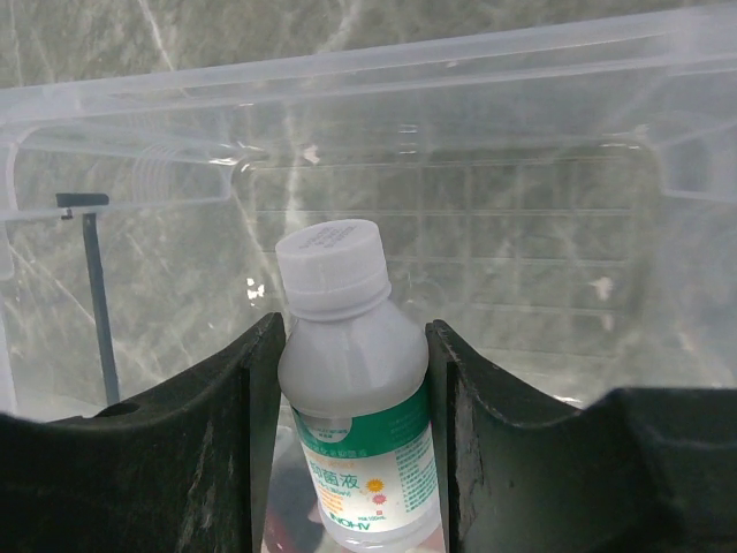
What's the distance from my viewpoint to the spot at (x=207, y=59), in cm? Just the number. 23.0
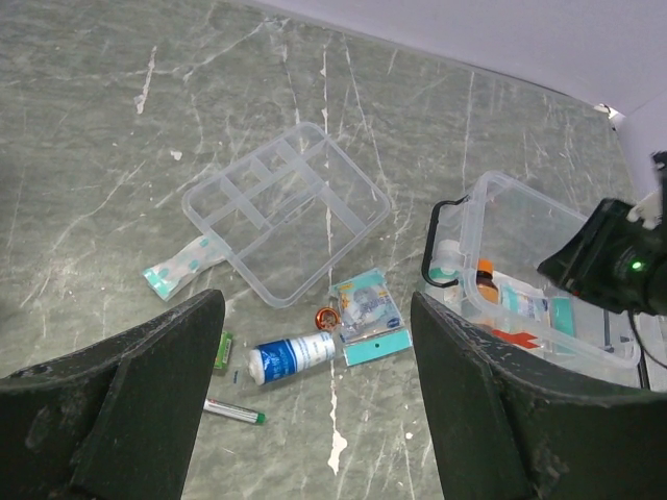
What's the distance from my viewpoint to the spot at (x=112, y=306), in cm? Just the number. 37.8
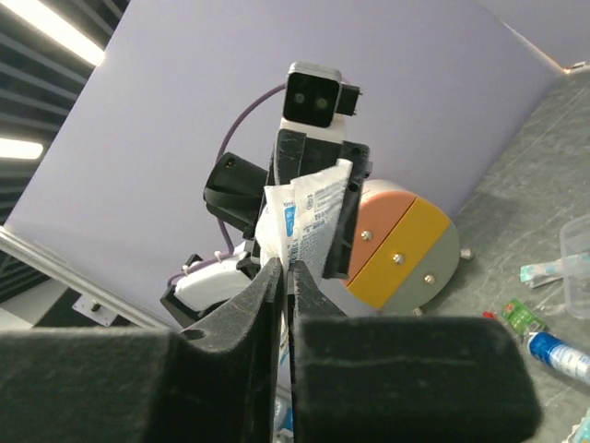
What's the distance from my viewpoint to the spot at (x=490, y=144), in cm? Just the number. 85.8
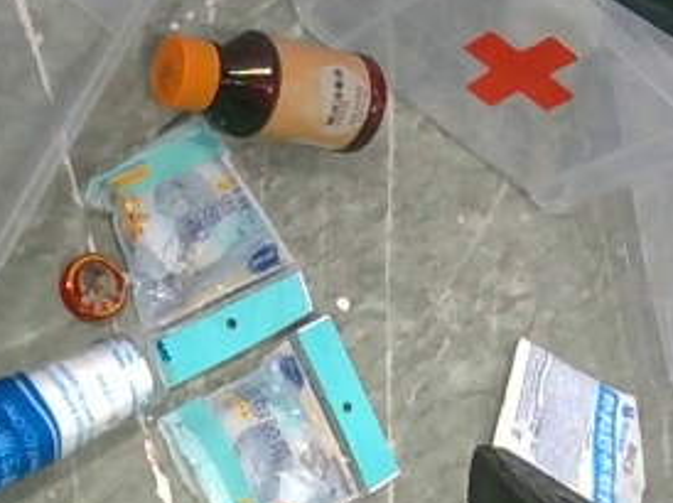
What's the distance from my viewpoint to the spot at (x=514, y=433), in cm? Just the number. 47.6
